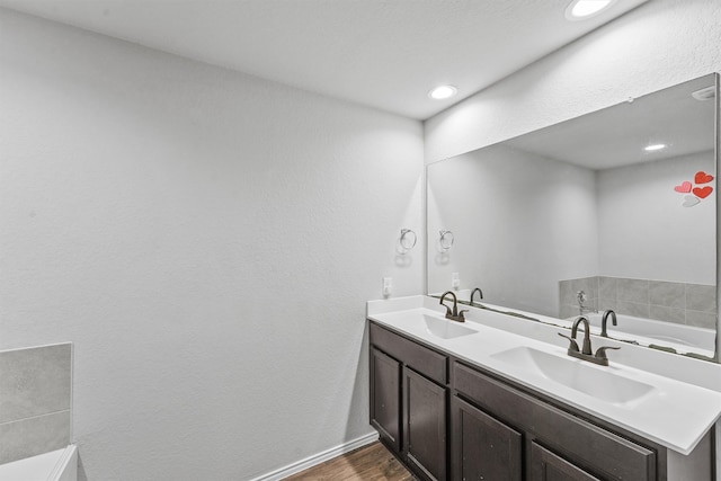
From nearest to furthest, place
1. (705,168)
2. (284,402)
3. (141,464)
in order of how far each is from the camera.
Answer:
(705,168)
(141,464)
(284,402)

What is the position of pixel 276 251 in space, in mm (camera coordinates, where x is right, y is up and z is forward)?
(-543, -73, 2051)

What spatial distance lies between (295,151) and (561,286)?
1.80 meters

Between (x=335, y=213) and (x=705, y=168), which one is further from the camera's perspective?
(x=335, y=213)

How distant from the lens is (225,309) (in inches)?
74.2

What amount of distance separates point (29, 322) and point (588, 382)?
257 centimetres

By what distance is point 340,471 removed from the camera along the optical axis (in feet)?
6.87

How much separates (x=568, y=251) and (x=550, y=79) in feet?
3.15

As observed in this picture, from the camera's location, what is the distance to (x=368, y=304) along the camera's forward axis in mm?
2375

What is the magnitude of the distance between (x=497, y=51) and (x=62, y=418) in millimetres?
2856

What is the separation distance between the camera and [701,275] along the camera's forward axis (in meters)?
1.27

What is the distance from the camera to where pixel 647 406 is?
1137 millimetres

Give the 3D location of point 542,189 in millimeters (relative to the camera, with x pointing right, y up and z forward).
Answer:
(1091, 304, 1901)

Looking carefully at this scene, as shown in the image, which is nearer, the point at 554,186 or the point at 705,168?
the point at 705,168

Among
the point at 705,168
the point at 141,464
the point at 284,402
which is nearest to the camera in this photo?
the point at 705,168

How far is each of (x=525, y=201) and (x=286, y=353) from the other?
1814 mm

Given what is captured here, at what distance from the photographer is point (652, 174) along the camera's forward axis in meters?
1.42

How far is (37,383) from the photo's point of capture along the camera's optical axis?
1.44m

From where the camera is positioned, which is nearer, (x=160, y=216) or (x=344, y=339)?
(x=160, y=216)

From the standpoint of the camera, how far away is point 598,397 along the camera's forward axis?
1.41m

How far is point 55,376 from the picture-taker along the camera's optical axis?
1.48 m

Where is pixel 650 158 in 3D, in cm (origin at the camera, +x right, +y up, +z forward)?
(131, 37, 143)

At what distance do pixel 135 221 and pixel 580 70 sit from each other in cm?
243
